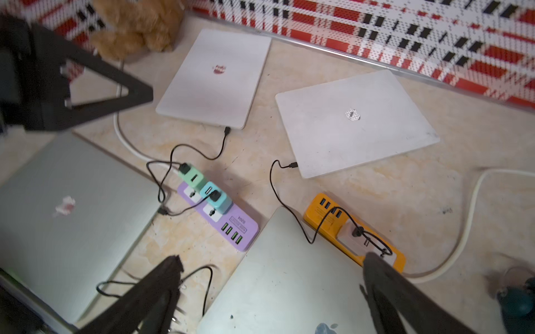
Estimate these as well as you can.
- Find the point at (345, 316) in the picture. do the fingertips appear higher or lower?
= Higher.
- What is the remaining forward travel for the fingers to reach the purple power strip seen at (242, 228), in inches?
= 6.6
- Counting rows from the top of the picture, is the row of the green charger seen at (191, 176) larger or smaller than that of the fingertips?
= Smaller.
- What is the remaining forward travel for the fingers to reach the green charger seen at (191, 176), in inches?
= 7.6
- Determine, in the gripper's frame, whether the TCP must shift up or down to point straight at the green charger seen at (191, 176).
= down
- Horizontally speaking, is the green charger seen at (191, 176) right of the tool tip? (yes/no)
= No.
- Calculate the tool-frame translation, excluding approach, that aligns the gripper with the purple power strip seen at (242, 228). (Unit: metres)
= 0.045 to the left, 0.136 down
